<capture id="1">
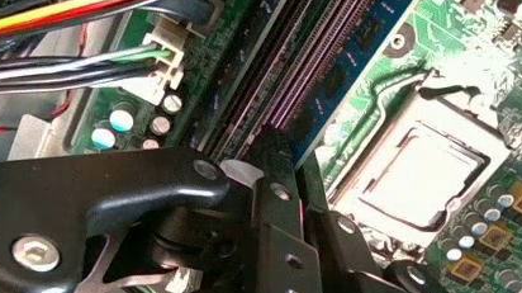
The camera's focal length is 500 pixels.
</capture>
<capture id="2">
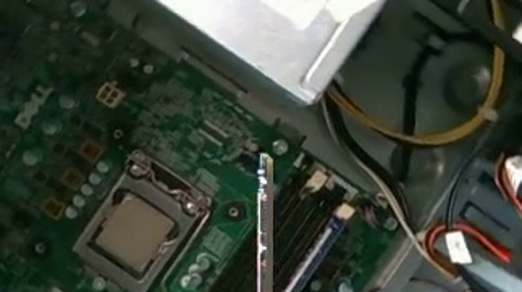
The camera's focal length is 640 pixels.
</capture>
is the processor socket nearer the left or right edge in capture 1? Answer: right
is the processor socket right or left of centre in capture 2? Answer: left
